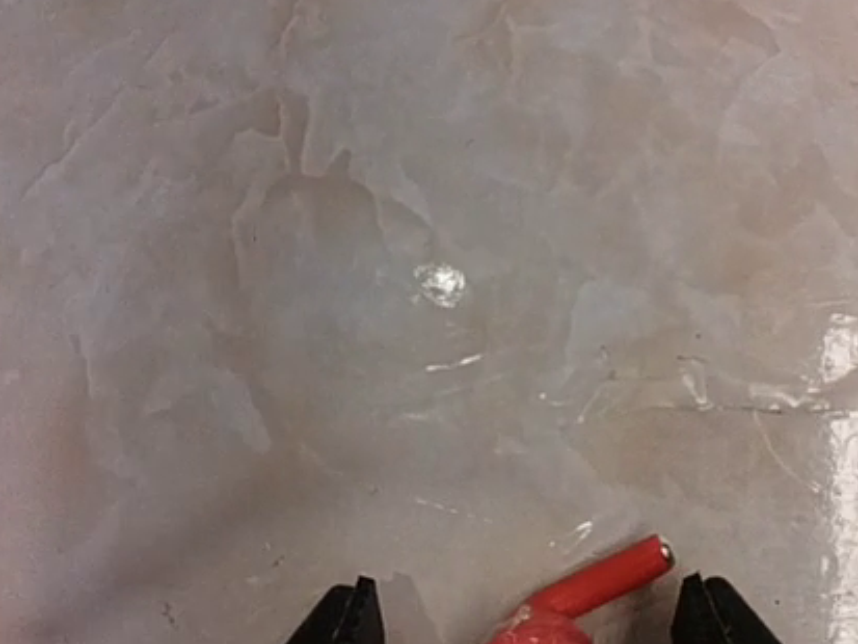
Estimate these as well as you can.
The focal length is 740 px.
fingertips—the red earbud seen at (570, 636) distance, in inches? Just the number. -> 0.3
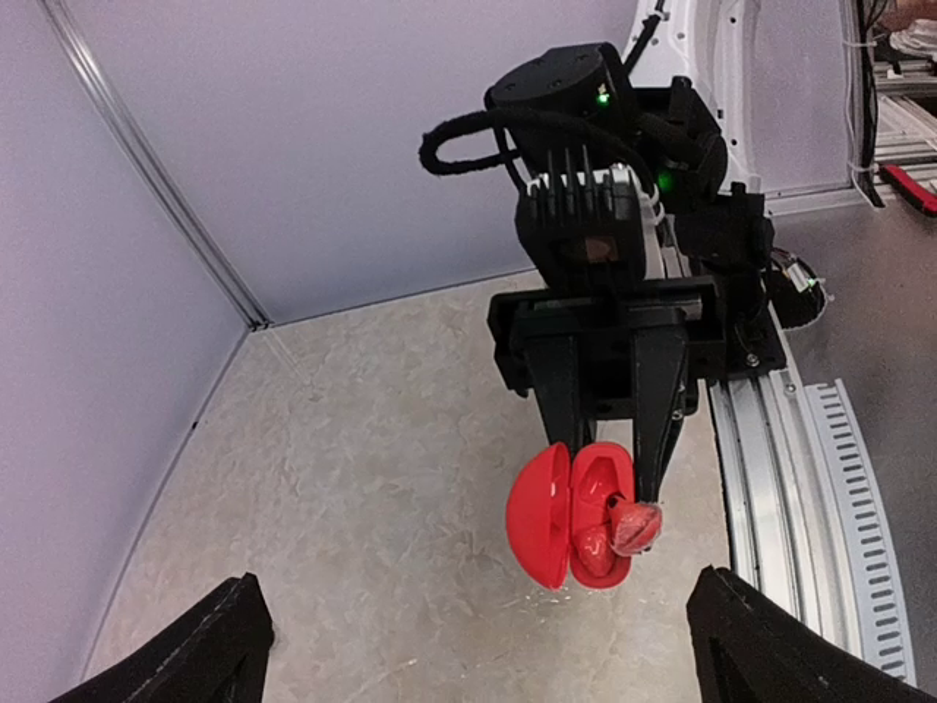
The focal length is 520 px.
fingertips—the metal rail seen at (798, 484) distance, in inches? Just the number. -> 14.3
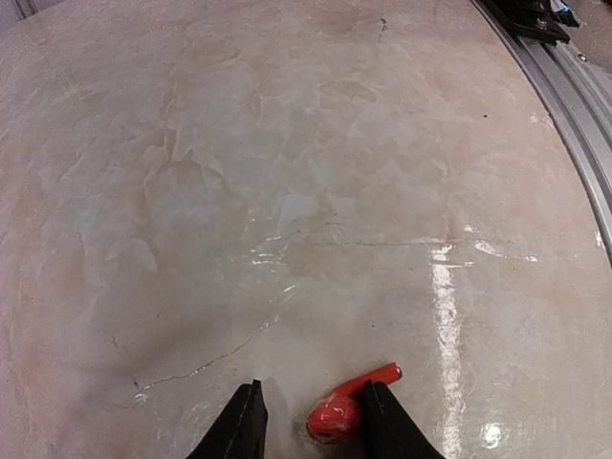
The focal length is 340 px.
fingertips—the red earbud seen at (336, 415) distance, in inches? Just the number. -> 0.4
